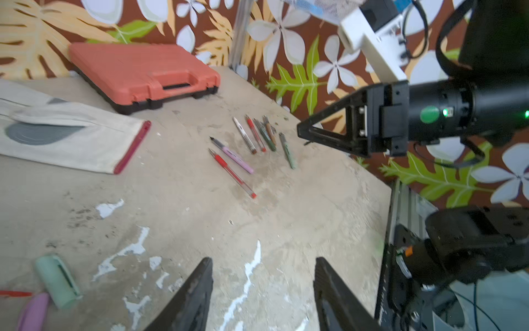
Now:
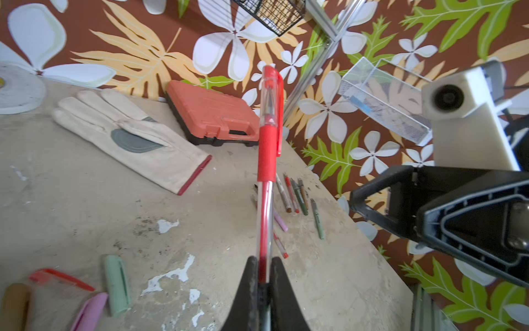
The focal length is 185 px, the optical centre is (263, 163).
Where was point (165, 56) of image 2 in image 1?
[44, 13]
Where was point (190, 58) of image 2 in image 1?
[80, 6]
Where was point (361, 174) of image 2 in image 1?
[329, 91]
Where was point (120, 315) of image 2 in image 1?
[70, 305]
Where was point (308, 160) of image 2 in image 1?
[275, 94]
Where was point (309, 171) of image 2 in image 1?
[276, 106]
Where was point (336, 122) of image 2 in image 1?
[292, 39]
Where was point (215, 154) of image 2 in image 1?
[155, 118]
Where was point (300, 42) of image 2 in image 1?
out of view
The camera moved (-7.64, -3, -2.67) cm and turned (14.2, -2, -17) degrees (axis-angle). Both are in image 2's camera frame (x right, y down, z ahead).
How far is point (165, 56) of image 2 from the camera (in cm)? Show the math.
Same point in image 1: (44, 13)
Lens distortion: small, but non-square pixels can throw off triangulation
Depth ≈ 45.1 cm
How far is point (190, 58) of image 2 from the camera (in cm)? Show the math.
Same point in image 1: (80, 6)
Lens distortion: small, but non-square pixels can throw off triangulation
Depth ≈ 48.4 cm
